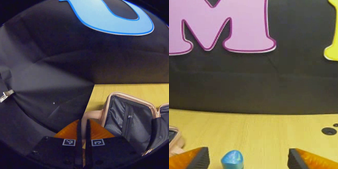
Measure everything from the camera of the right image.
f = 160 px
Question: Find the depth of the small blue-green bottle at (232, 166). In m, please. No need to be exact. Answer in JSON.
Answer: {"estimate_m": 0.21}

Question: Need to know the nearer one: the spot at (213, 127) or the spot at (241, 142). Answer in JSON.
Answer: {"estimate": "spot at (241, 142)"}

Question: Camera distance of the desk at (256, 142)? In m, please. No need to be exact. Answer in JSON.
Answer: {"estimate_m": 0.43}

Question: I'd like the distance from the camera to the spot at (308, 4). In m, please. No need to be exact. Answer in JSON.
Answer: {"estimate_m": 0.38}

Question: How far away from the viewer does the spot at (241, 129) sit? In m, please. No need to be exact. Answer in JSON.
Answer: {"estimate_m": 0.49}

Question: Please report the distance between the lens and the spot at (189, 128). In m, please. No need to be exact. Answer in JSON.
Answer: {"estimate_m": 0.48}

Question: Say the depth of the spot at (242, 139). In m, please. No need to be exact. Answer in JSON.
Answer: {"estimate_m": 0.44}

